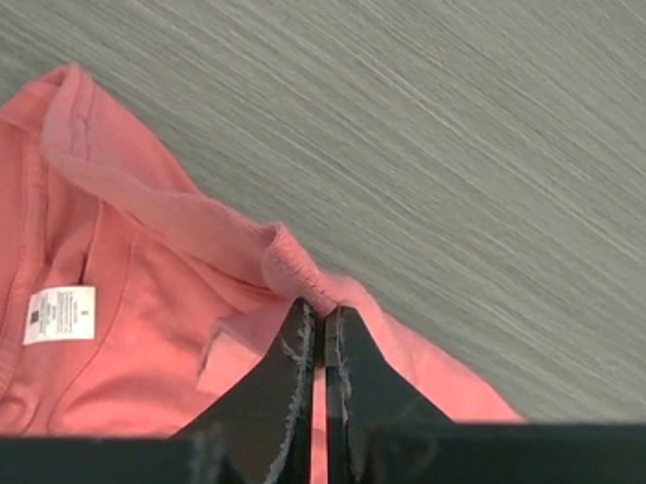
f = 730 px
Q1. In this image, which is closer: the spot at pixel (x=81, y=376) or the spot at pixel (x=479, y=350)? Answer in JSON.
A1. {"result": "spot at pixel (x=81, y=376)"}

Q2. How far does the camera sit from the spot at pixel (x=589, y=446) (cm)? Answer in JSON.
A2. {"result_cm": 3}

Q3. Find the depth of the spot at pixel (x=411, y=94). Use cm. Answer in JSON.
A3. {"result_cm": 45}

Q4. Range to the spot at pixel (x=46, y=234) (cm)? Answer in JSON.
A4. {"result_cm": 35}

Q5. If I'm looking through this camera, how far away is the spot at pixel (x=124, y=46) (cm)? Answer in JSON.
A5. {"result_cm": 37}

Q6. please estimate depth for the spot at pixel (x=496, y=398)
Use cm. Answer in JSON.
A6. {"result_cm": 45}

